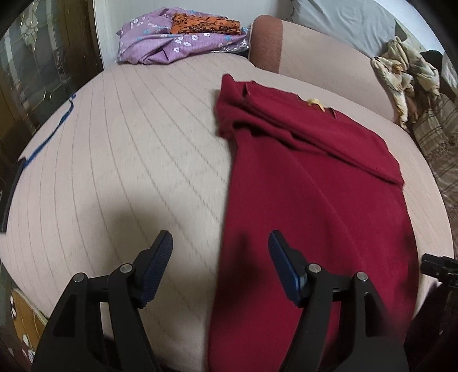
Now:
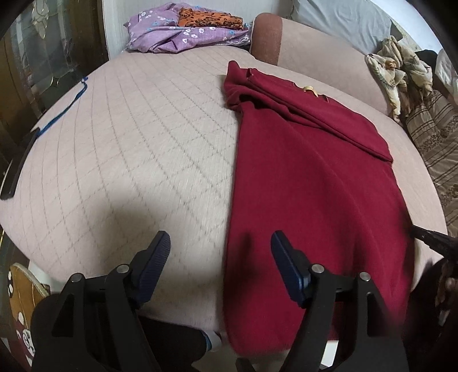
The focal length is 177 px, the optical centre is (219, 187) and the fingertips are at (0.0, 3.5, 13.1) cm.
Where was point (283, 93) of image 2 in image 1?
[285, 114]
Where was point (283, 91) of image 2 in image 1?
[285, 111]
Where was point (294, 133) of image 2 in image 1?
[296, 164]
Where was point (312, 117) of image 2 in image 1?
[316, 142]
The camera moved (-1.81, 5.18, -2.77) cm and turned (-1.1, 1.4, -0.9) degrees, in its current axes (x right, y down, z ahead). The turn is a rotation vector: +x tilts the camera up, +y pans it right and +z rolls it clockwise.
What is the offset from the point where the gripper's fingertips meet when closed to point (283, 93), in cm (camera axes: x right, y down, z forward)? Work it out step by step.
Same point in image 1: (285, 114)
Lens distortion: too large to triangulate
Depth by eye ≈ 25.3 cm
Right of the camera ≈ 10.7 cm
Down from the camera ≈ -15.7 cm
From the fingertips = (right, down, depth) − fingertips = (10.7, -15.7, 25.3) − (0.0, 3.5, 13.1) = (10.7, -19.2, 12.2) cm
Between the fingers? no
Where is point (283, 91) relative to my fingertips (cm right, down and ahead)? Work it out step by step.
Same point in image 1: (285, 111)
Lens distortion: too large to triangulate
Depth by eye ≈ 26.1 cm
Right of the camera ≈ 11.1 cm
Down from the camera ≈ -16.6 cm
From the fingertips = (right, down, depth) − fingertips = (11.1, -16.6, 26.1) − (0.0, 3.5, 13.1) = (11.1, -20.1, 13.0) cm
Between the fingers? no
